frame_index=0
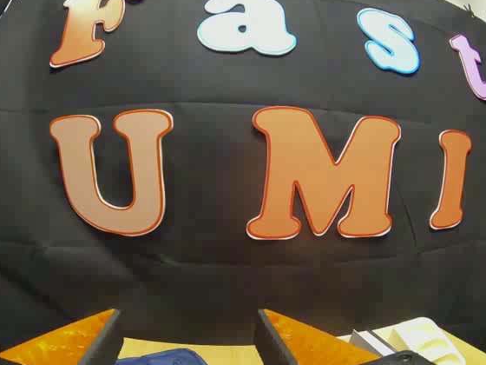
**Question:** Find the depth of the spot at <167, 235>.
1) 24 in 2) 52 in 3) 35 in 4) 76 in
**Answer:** 1

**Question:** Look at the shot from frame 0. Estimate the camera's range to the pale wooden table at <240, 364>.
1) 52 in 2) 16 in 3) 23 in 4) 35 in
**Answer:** 3

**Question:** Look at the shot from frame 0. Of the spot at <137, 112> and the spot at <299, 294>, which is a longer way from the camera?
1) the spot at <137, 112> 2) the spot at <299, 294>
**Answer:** 2

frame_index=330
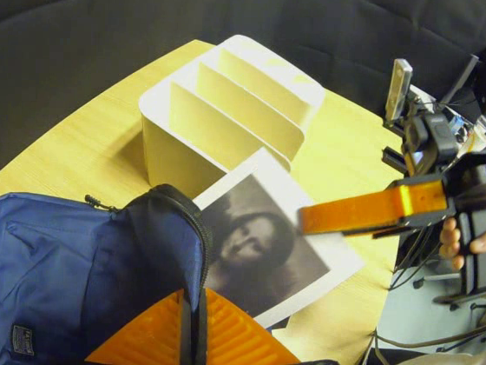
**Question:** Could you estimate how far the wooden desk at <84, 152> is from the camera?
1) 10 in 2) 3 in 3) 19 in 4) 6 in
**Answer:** 3

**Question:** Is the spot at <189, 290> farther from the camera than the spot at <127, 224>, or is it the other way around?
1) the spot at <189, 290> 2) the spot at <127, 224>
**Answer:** 2

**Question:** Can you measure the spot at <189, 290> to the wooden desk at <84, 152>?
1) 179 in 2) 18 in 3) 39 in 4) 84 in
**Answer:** 2

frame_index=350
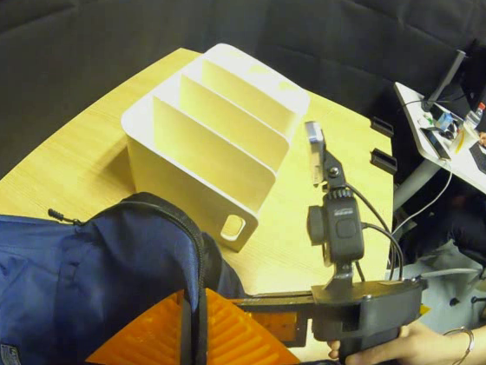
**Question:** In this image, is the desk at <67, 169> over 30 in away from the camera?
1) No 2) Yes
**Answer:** 1

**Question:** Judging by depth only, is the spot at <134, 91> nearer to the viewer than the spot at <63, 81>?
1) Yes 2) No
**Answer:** 2

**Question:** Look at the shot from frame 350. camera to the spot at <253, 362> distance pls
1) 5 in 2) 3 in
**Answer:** 2

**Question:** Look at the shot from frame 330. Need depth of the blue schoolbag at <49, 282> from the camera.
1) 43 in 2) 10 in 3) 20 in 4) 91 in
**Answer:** 2

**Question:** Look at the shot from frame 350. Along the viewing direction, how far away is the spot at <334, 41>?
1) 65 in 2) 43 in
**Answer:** 2

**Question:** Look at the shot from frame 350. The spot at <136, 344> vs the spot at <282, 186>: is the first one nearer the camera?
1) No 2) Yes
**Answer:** 2

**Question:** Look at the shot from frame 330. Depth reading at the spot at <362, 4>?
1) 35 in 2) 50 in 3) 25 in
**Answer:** 1

